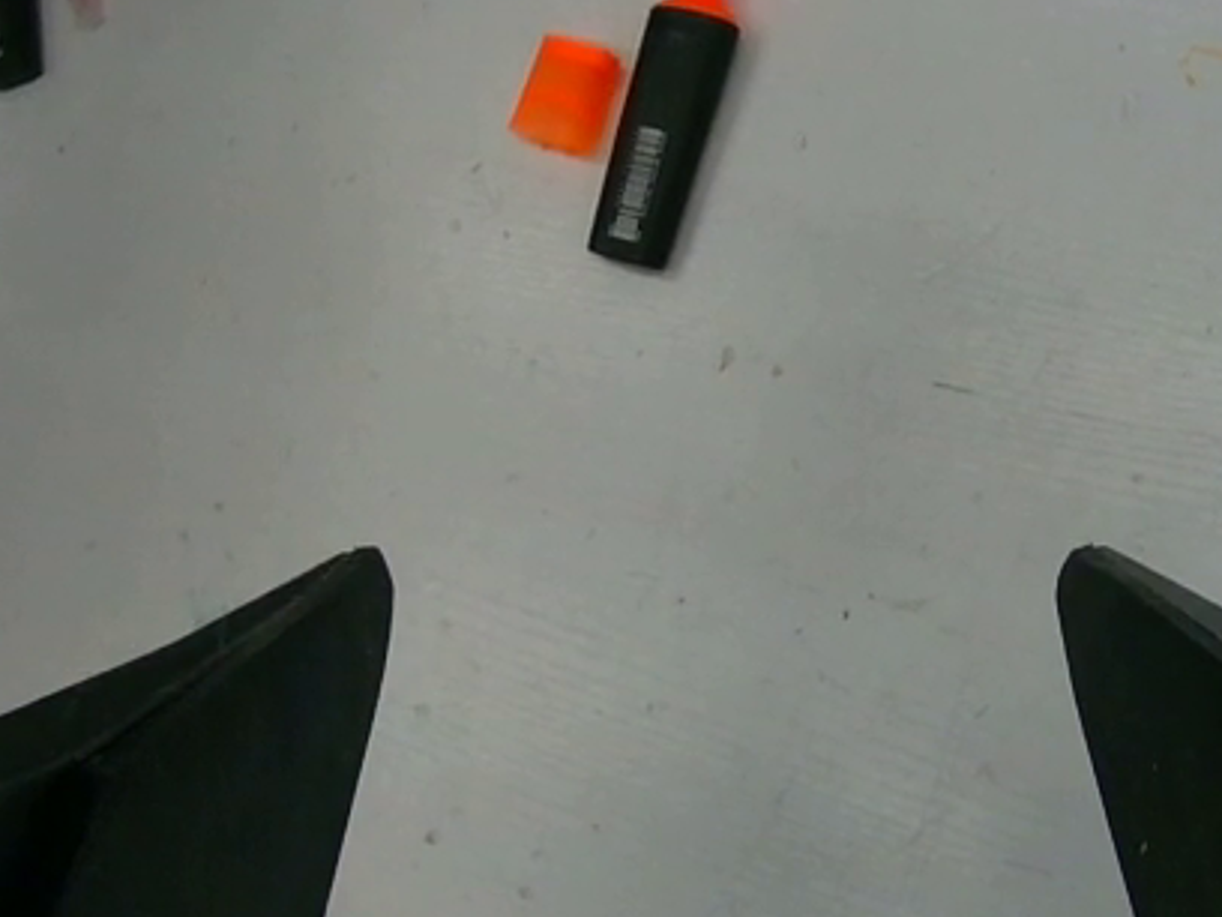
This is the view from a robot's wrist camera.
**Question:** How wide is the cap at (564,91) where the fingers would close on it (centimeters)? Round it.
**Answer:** The breadth of the cap at (564,91) is about 3 centimetres.

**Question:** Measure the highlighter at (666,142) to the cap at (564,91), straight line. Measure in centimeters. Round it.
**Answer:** The 3D distance between the highlighter at (666,142) and the cap at (564,91) comes to 4 centimetres.

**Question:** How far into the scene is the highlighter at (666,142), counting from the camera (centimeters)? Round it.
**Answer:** The highlighter at (666,142) lies at roughly 33 centimetres from the camera.

